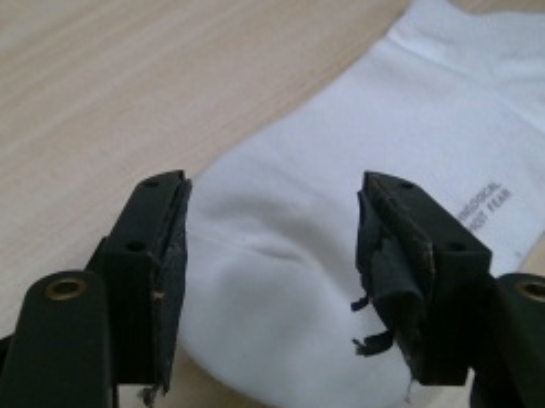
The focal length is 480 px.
Judging by depth only, is the point at column 98, row 309 nearer to the viewer than the flat white sock at column 310, row 215? Return a boolean.
True

What's the z-distance of the point at column 204, row 148 from the camera?
~15.0 cm

Compared with the point at column 380, row 248, is the point at column 146, row 40 closer to the camera? Return a boolean.
False

